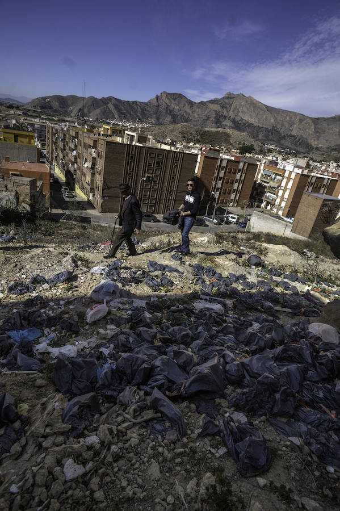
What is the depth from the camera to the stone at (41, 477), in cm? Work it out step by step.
Edge pixels: (41, 468), (41, 486)
Physical size across the line of sight: about 12.5 cm
Apparent size = 486 - 468 = 18 px
Focal length: about 260 px
Distance from the camera = focal length * physical size / apparent size = 260 * 12.5 / 18 = 180.6 cm
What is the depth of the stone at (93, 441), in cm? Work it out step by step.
Edge pixels: (84, 441), (100, 441)
Physical size across the line of sight: about 12.8 cm
Apparent size = 100 - 84 = 16 px
Distance from the camera = focal length * physical size / apparent size = 260 * 12.8 / 16 = 208.0 cm
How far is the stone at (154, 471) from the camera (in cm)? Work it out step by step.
Edge pixels: (152, 459), (155, 480)
Physical size across the line of sight: about 16.2 cm
Apparent size = sqrt((155 - 152)^2 + (480 - 459)^2) = 21 px
Distance from the camera = focal length * physical size / apparent size = 260 * 16.2 / 21 = 200.6 cm
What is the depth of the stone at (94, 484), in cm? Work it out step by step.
Edge pixels: (94, 476), (94, 491)
Physical size across the line of sight: about 10.3 cm
Apparent size = 491 - 476 = 15 px
Distance from the camera = focal length * physical size / apparent size = 260 * 10.3 / 15 = 178.5 cm
